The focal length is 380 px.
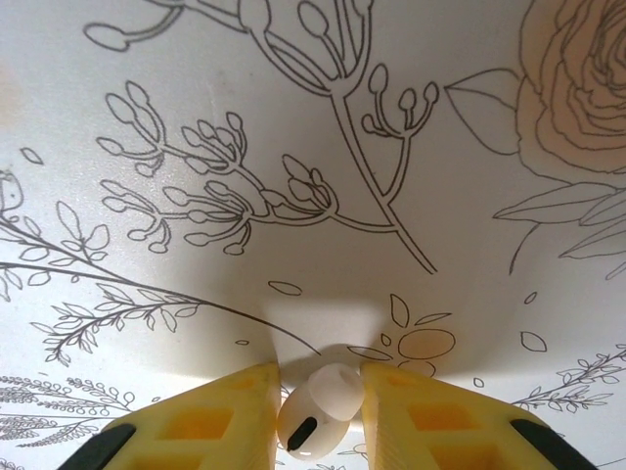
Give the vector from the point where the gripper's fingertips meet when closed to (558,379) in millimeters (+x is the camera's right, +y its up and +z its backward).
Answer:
(59, 0, -1)

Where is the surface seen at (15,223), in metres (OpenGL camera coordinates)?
(-0.053, 0.002, -0.067)

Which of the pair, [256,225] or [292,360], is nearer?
[256,225]

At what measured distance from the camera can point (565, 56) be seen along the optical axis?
0.051 metres

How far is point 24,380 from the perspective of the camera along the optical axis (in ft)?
0.309

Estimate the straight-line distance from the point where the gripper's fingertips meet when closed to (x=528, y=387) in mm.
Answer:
53

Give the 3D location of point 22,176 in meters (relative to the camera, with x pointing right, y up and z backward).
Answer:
(-0.048, 0.009, -0.062)

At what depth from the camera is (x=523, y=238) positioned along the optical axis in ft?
0.226

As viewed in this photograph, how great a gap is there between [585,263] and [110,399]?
0.378 ft

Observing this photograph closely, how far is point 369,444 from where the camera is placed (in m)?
0.083

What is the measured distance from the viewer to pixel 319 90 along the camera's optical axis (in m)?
0.054

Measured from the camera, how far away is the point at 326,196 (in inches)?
2.52

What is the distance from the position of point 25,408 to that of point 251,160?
9.9 cm

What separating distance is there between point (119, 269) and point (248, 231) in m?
0.027

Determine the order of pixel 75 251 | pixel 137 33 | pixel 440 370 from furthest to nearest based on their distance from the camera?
pixel 440 370
pixel 75 251
pixel 137 33

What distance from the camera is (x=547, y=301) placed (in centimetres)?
7.8

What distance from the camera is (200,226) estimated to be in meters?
0.067

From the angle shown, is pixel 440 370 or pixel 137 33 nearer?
pixel 137 33

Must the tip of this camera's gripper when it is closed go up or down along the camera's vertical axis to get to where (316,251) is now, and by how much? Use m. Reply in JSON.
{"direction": "up", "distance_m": 0.033}

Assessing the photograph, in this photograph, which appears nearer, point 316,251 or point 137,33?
point 137,33

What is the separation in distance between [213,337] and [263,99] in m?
0.054

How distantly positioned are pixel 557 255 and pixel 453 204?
25 millimetres

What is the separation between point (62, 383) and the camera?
95 mm

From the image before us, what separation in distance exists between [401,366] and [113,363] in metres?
0.069

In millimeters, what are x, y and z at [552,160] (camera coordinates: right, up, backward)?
(38, 12, -60)

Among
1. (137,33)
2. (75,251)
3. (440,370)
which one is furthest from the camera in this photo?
(440,370)

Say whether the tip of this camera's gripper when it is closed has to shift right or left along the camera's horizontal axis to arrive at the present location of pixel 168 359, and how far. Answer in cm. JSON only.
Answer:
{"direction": "left", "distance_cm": 3.6}
